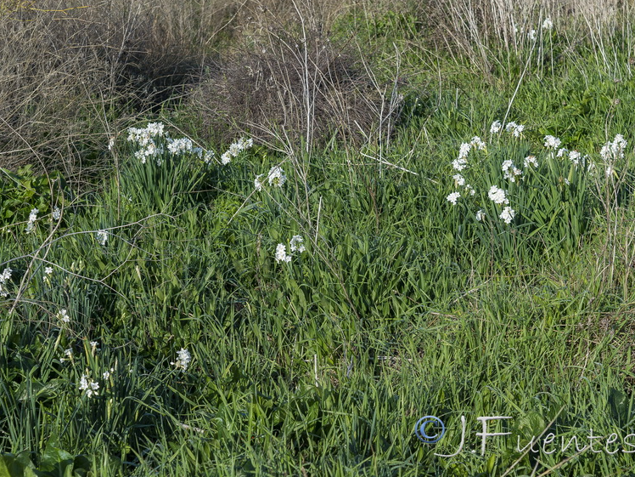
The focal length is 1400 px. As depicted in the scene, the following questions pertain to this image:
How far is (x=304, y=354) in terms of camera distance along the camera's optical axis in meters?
5.80

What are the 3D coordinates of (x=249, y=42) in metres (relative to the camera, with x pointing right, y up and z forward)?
(-0.61, 1.76, 12.63)

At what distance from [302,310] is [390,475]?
2205 millimetres

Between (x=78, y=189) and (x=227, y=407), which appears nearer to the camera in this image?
(x=227, y=407)

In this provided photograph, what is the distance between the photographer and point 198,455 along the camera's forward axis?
14.4 ft

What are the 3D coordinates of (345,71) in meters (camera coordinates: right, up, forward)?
(0.21, 1.29, 10.90)

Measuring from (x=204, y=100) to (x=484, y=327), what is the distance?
5.59 m

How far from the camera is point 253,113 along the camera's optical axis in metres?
10.4

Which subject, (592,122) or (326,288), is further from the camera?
(592,122)

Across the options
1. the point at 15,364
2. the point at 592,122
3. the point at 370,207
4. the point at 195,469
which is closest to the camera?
the point at 195,469

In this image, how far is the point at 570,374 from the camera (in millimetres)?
5228

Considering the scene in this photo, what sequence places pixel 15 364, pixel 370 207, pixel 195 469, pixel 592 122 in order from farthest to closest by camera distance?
pixel 592 122 → pixel 370 207 → pixel 15 364 → pixel 195 469

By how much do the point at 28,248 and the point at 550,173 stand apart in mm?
2682

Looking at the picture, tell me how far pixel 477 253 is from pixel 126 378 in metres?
2.35

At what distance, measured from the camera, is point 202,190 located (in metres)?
8.16

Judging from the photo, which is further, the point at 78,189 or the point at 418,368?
the point at 78,189

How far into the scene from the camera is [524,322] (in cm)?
569

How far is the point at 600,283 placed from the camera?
5.90m

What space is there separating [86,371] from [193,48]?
29.4ft

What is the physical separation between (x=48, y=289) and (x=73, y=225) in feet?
4.52

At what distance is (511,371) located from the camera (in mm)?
5256

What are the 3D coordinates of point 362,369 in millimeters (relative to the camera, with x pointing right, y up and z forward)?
(165, -485, 5207)

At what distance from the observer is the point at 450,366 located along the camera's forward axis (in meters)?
5.28
